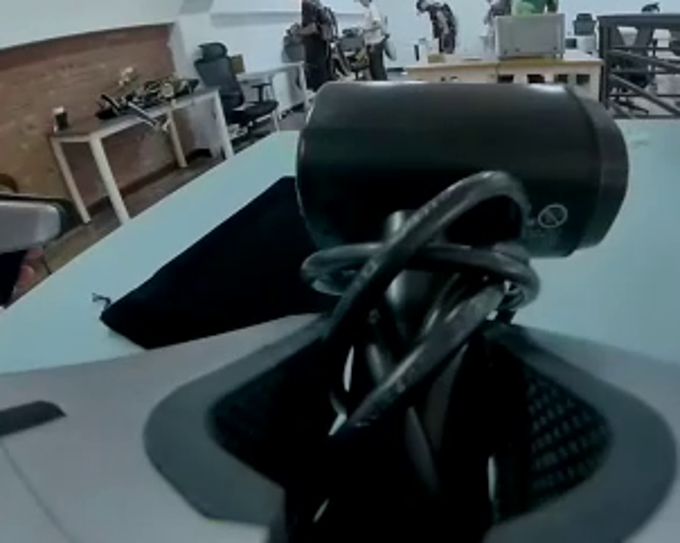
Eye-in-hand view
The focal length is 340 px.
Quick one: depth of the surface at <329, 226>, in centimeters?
11.6 centimeters.
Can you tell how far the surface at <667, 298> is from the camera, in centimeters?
21.7 centimeters.
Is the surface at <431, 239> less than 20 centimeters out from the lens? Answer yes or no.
Yes.
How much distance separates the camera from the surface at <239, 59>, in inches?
130.5 inches.
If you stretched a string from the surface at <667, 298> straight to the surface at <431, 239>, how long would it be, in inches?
11.2 inches.
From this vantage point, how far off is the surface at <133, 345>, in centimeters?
32.5 centimeters.
